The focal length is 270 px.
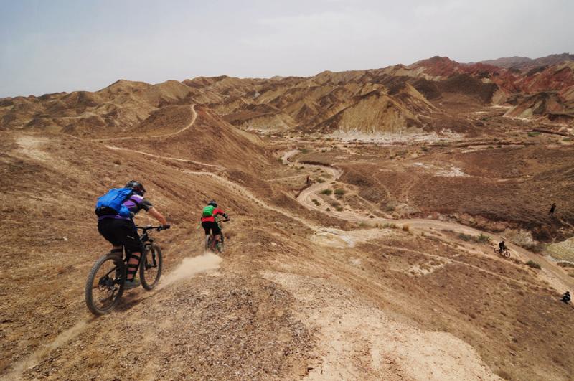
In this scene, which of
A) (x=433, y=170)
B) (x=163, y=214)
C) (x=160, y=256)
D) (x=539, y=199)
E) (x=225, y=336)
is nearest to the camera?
(x=225, y=336)

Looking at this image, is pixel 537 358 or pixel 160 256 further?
pixel 537 358

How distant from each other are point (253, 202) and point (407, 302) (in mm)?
17937

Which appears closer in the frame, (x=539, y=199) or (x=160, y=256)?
(x=160, y=256)

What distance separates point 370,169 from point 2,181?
42.5 meters

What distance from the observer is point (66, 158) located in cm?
1633

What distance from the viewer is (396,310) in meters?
10.2

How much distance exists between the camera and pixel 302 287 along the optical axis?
862 centimetres

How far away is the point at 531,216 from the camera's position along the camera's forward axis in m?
27.0

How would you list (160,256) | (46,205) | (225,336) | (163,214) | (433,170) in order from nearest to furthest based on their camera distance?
1. (225,336)
2. (160,256)
3. (46,205)
4. (163,214)
5. (433,170)

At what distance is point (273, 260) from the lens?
10172 mm

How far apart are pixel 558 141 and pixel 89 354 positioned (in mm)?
73266

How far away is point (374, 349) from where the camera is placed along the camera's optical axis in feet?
22.0

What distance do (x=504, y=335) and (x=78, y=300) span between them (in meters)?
18.2

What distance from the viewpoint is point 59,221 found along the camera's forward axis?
36.4 ft

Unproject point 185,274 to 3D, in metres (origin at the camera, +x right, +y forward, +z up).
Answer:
(-3.12, 8.38, -2.58)

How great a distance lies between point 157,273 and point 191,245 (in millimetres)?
2914

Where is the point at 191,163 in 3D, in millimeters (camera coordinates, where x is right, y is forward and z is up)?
(-11366, 32594, 3260)

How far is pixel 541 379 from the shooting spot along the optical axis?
410 inches

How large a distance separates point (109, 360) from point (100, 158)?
17.1 meters

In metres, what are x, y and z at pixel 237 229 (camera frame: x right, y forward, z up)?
(-2.26, 12.36, -1.79)

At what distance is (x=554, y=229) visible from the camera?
25500 millimetres

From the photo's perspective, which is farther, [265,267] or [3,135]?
[3,135]
